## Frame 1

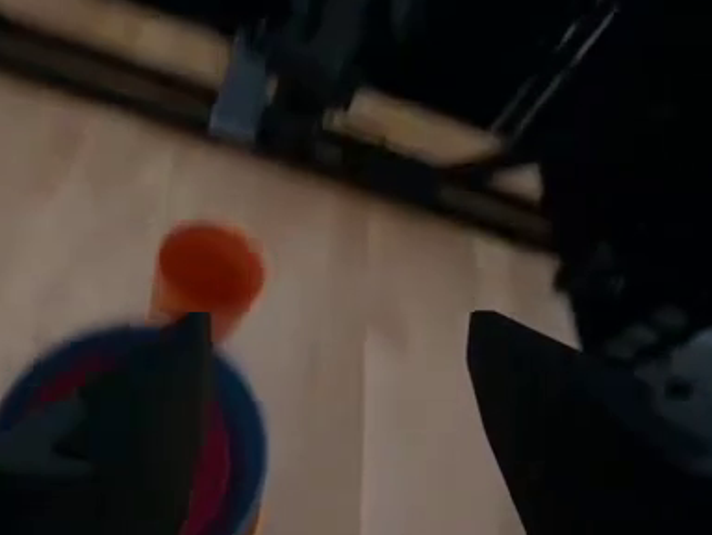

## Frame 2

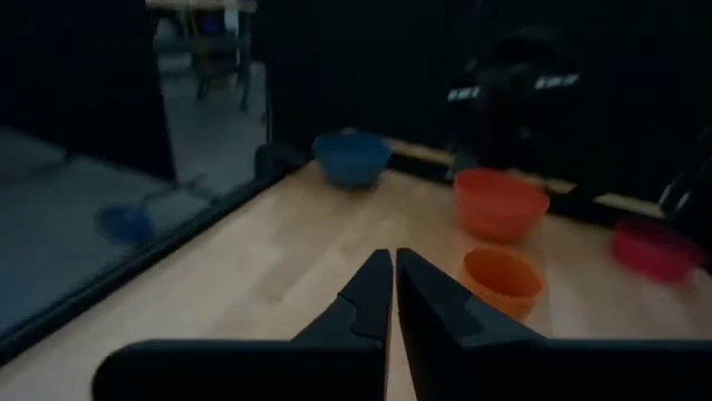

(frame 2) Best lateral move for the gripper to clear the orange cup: left.
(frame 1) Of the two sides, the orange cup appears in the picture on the left.
